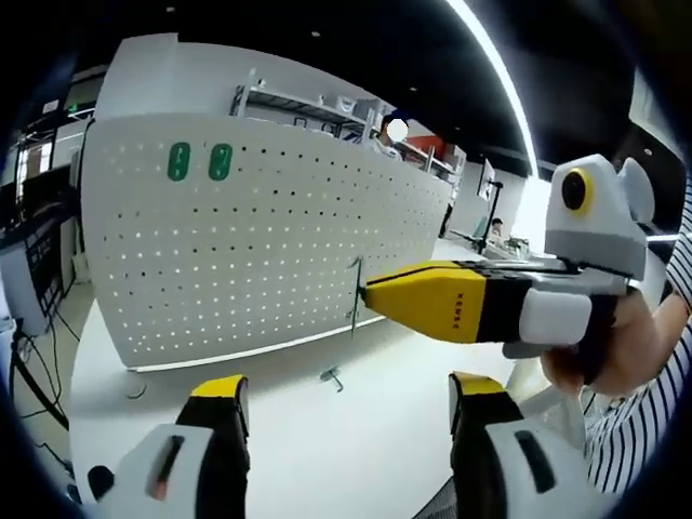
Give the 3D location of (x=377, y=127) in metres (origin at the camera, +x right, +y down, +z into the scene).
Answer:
(0.401, -1.842, 2.519)

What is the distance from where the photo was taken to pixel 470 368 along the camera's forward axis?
451 millimetres

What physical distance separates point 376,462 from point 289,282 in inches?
12.11

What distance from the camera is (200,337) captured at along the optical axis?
0.295m

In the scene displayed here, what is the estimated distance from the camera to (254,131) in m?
0.222

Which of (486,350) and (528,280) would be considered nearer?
(528,280)

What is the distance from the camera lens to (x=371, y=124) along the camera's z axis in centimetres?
238.2

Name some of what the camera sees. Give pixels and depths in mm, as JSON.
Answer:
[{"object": "white table", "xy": [325, 433], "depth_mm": 268}, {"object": "small metal hook", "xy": [333, 377], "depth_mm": 372}, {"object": "white pegboard", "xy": [250, 239], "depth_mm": 286}]

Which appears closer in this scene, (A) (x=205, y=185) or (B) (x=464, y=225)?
(A) (x=205, y=185)

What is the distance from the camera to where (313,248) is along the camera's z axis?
355 mm

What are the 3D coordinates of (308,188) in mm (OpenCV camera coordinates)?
(-54, -114, 304)

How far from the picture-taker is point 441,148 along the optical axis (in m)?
4.158

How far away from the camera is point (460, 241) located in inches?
84.42

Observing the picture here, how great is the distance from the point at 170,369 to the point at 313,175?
39.2 centimetres

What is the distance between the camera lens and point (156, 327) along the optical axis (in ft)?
0.784

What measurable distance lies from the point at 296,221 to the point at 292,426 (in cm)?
29.9

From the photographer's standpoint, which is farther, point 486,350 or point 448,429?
point 486,350

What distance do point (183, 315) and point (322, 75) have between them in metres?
3.333
